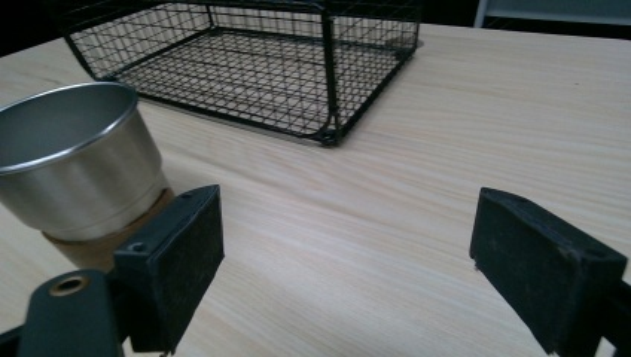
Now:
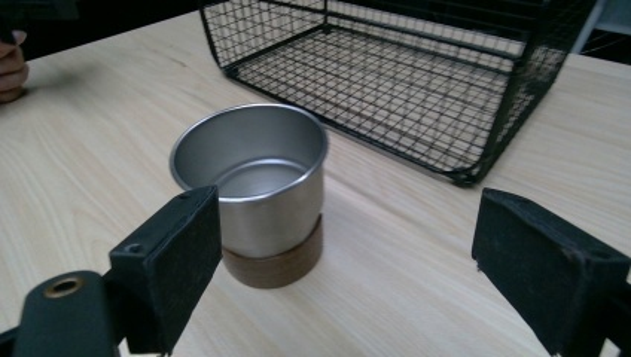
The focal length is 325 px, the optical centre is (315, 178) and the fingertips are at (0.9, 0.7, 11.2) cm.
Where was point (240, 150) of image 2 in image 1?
[66, 136]
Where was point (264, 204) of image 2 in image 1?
[73, 162]
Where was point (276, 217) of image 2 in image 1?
[99, 178]
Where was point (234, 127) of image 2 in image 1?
[52, 113]
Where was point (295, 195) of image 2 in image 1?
[106, 150]
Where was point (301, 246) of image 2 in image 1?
[144, 216]
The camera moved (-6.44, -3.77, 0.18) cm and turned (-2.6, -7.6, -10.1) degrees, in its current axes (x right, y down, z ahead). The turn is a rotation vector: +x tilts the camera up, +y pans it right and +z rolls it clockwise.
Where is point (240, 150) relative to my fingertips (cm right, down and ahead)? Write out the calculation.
Same point in image 1: (66, 136)
Lens distortion: small
Corrected for the turn = (66, 136) rotated by (2.6, 7.6, 10.1) degrees = (138, 89)
Shift in x = 138 - 240 = -102 px
Pixels from centre = 138 - 315 = -177 px
Depth = (focal length * move right - pixels from centre * move ahead) / shift = (325 * (-6.44) - (-177) * 0.18) / (-102) = (-2093 - (-31.86)) / (-102) = -2061.14 / (-102) = 20.2 cm
Right of the camera = (x - centre x) * depth / focal length = (240 - 315) * 20.2 / 325 = -4.7 cm
Down from the camera = (y - centre y) * depth / focal length = (150 - 178) * 20.2 / 325 = -1.7 cm
Offset = (right, down, depth) - fingertips = (-4.7, -1.7, 20.2) - (0.9, 0.7, 11.2) = (-5.6, -2.4, 9.0) cm
Between the fingers? no
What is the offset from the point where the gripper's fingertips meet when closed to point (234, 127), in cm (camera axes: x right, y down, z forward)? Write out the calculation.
Same point in image 1: (52, 113)
Lens distortion: small
Corrected for the turn = (52, 113) rotated by (2.6, 7.6, 10.1) degrees = (129, 66)
Shift in x = 129 - 234 = -105 px
Pixels from centre = 129 - 315 = -186 px
Depth = (focal length * move right - pixels from centre * move ahead) / shift = (325 * (-6.44) - (-186) * 0.18) / (-105) = (-2093 - (-33.48)) / (-105) = -2059.52 / (-105) = 19.6 cm
Right of the camera = (x - centre x) * depth / focal length = (234 - 315) * 19.6 / 325 = -4.9 cm
Down from the camera = (y - centre y) * depth / focal length = (127 - 178) * 19.6 / 325 = -3.1 cm
Offset = (right, down, depth) - fingertips = (-4.9, -3.1, 19.6) - (0.9, 0.7, 11.2) = (-5.8, -3.8, 8.4) cm
Between the fingers? no
